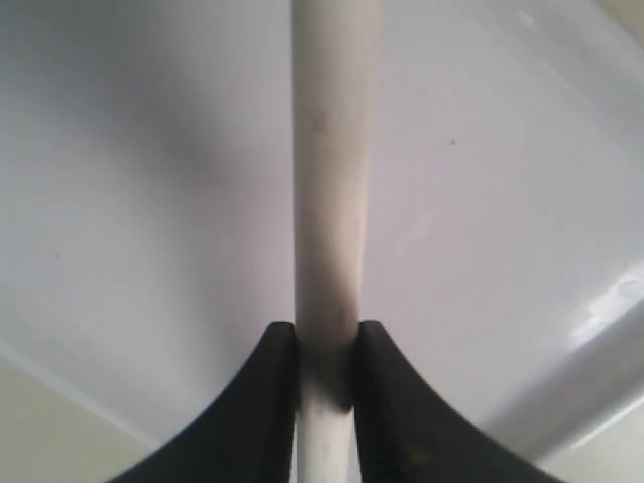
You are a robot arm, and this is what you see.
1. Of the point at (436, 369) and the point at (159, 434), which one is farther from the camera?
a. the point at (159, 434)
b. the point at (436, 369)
a. the point at (159, 434)
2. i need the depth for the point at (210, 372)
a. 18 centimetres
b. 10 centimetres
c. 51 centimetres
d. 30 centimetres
a. 18 centimetres
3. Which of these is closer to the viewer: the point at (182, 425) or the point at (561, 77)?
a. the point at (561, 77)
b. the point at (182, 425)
a. the point at (561, 77)
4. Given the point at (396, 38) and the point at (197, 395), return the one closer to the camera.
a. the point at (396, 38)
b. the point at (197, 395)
a. the point at (396, 38)
